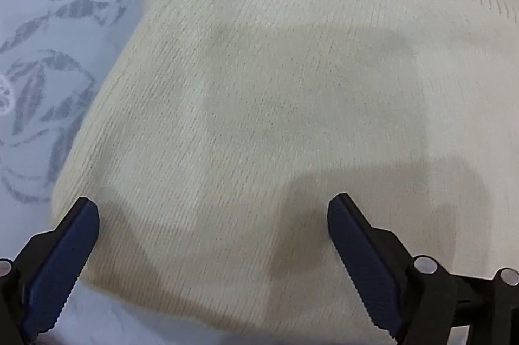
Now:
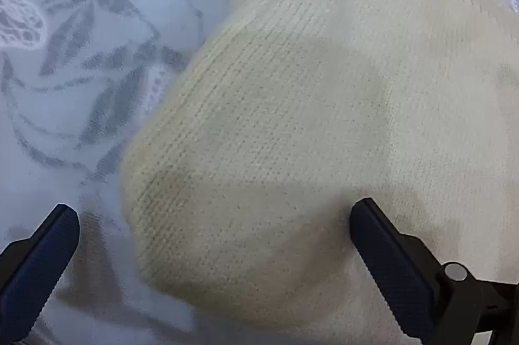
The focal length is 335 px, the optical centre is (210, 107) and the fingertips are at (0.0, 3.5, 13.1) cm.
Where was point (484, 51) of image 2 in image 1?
[431, 15]
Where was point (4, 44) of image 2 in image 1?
out of view
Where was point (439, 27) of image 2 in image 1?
[366, 2]
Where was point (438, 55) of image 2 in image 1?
[370, 33]
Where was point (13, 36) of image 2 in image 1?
out of view
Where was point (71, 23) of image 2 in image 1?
[29, 86]
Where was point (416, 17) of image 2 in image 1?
out of view
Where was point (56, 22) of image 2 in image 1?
[18, 88]
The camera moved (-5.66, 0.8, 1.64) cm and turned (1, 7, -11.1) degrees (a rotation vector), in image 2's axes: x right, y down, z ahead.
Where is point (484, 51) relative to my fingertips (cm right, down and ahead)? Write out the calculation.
Same point in image 1: (431, 15)
Lens distortion: too large to triangulate
Depth by eye: about 14.3 cm
Right of the camera: about 15.8 cm
Down from the camera: about -3.2 cm
Offset = (right, down, depth) - fingertips = (15.8, -3.2, 14.3) - (0.0, 3.5, 13.1) = (15.8, -6.7, 1.2) cm
Is that point where the fingertips would close? no
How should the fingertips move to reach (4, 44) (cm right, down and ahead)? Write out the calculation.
Same point in image 1: out of view, so can't triangulate
Depth by eye: about 13.6 cm
Right of the camera: about -9.9 cm
Down from the camera: about -3.0 cm
Offset = (right, down, depth) - fingertips = (-9.9, -3.0, 13.6) - (0.0, 3.5, 13.1) = (-9.9, -6.5, 0.5) cm
Is that point where the fingertips would close? no
